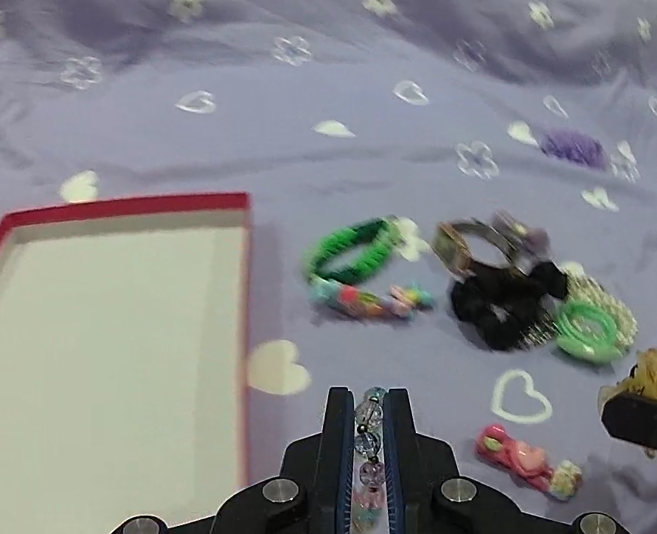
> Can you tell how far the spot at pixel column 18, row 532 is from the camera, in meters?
Estimated at 0.16 meters.
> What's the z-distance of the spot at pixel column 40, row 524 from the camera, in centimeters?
Around 16 centimeters.
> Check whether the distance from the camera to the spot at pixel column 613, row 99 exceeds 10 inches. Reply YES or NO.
YES
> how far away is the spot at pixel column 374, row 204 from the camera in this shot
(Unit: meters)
Around 0.36 meters.
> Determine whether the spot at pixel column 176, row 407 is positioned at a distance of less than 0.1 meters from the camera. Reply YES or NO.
NO
